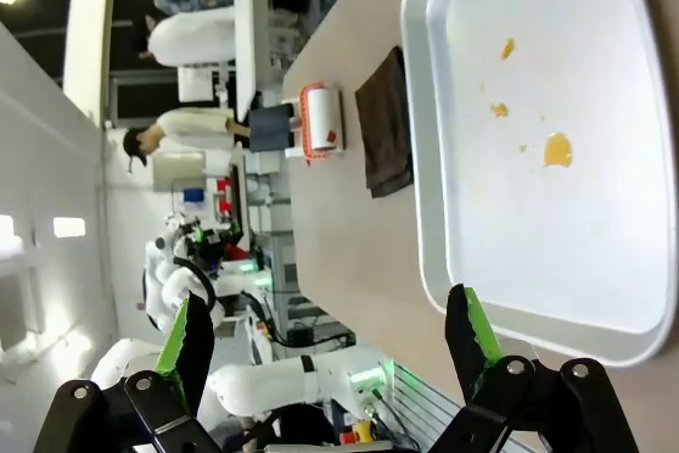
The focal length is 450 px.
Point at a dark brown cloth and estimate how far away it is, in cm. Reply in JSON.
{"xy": [381, 96], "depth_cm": 59.3}
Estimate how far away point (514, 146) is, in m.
0.351
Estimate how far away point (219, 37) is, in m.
3.835
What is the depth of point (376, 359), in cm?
96.5
